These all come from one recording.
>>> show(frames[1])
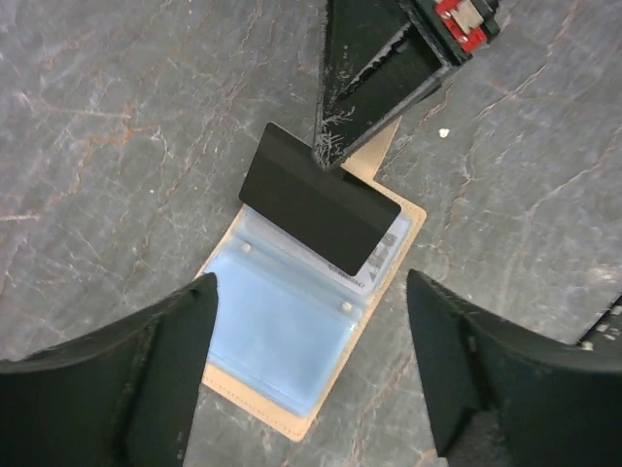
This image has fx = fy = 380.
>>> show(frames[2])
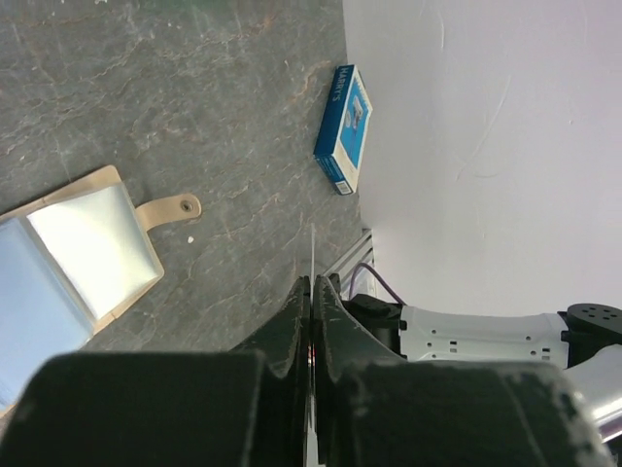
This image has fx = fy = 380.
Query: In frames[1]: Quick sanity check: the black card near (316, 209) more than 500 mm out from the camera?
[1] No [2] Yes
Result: [1]
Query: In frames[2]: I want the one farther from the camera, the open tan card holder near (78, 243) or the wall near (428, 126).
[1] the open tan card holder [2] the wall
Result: [2]
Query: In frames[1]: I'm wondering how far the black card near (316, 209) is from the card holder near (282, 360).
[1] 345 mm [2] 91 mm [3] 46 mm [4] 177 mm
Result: [2]
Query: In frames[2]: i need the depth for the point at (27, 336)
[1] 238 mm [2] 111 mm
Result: [1]
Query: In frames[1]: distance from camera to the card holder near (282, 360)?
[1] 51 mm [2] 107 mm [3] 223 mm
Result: [3]
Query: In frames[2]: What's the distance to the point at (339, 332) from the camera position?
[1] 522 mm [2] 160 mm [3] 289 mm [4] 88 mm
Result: [4]
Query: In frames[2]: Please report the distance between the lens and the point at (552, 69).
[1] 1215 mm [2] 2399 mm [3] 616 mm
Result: [3]
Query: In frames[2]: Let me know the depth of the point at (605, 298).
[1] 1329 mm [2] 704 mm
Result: [2]
